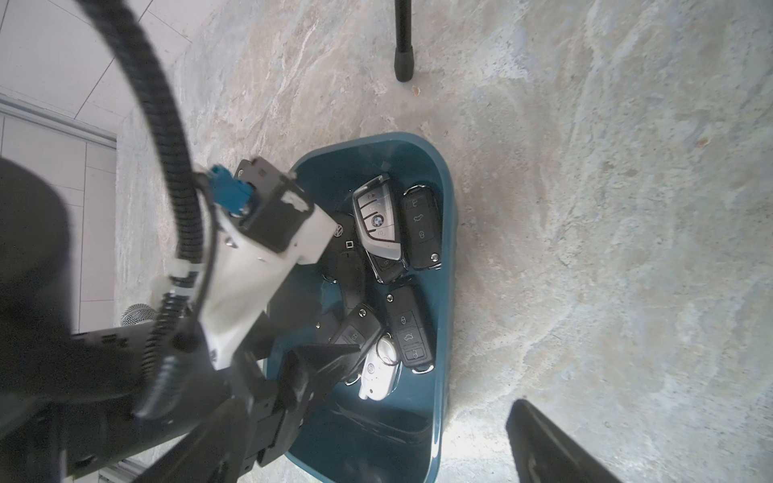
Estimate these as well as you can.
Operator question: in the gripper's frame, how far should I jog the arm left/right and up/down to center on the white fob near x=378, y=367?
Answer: right 0.2 cm, down 10.9 cm
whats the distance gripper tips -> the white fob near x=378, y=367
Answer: 16.0 cm
